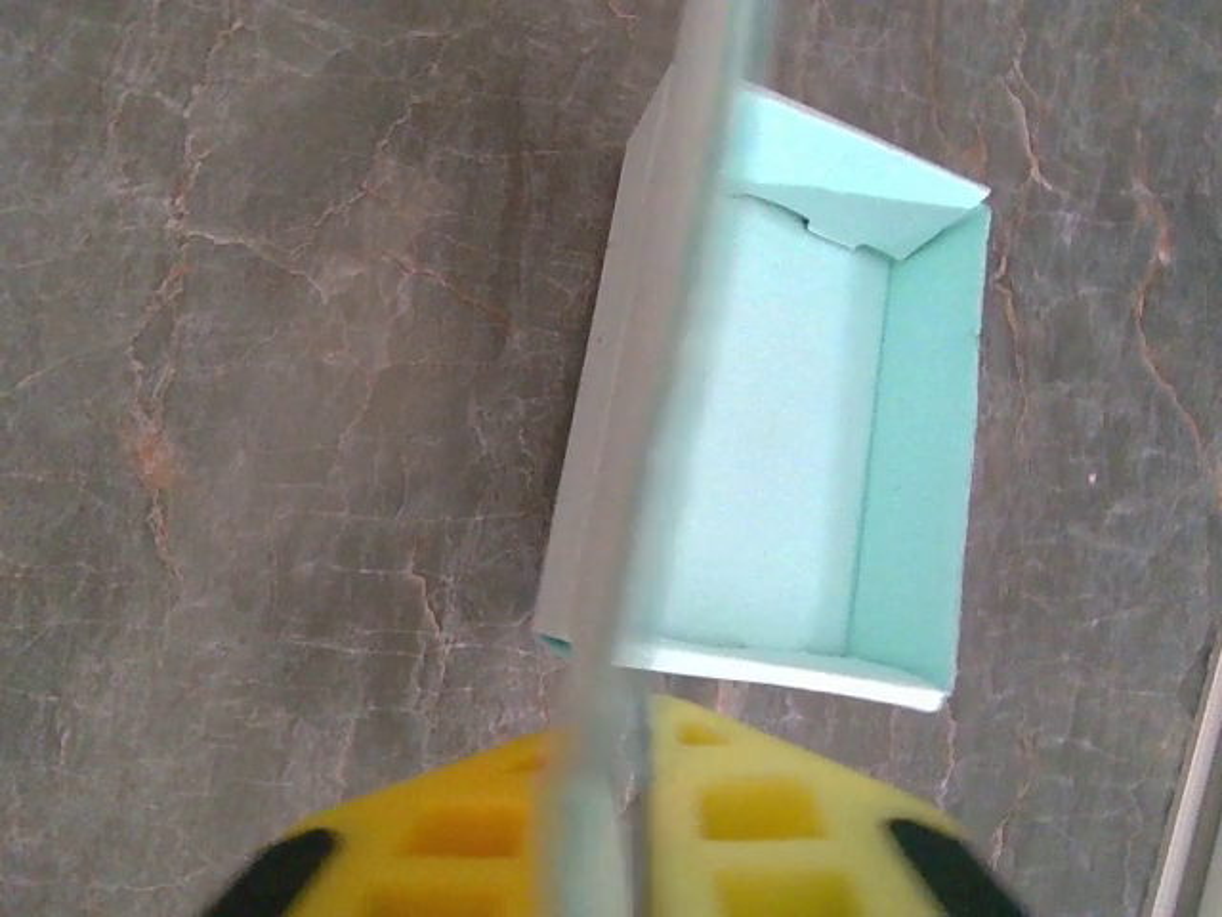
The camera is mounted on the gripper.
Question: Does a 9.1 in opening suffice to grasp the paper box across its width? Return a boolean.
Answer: True

